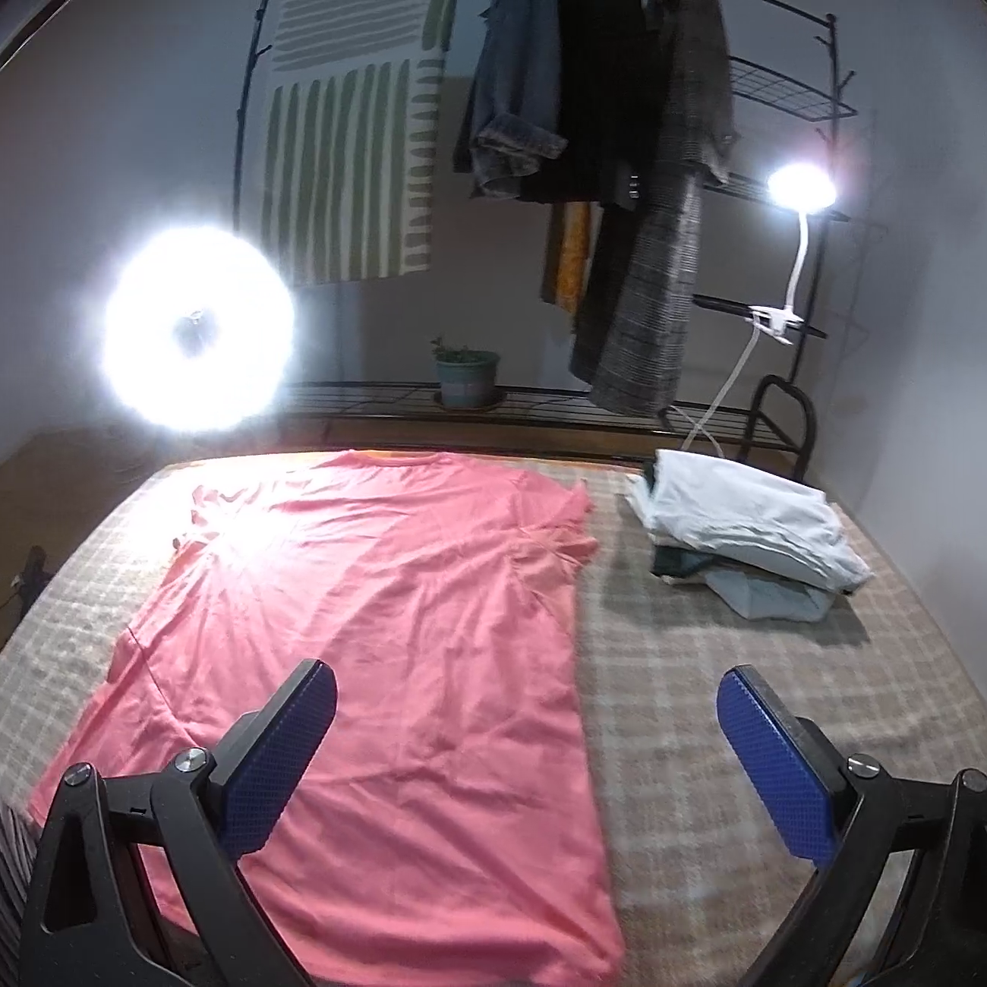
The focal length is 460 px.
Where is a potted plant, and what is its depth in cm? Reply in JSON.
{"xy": [466, 371], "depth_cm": 101.1}
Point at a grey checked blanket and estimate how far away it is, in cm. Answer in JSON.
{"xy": [707, 878], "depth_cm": 20.5}
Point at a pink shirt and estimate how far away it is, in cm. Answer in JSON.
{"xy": [436, 848], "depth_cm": 21.9}
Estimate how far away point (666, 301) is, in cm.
72.5
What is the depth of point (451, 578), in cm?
41.7
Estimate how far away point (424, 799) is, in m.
0.246
